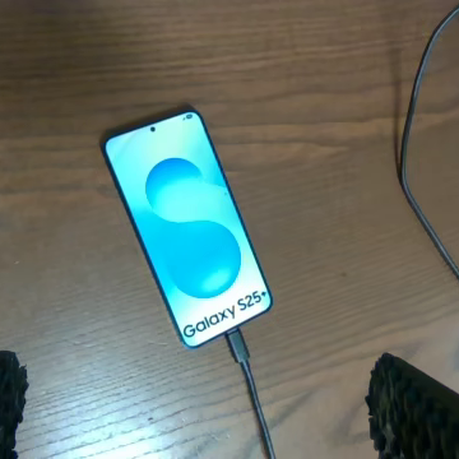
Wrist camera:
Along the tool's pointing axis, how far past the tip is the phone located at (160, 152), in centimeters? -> approx. 21.0 centimeters
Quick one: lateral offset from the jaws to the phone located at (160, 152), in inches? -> left: 1.1 inches
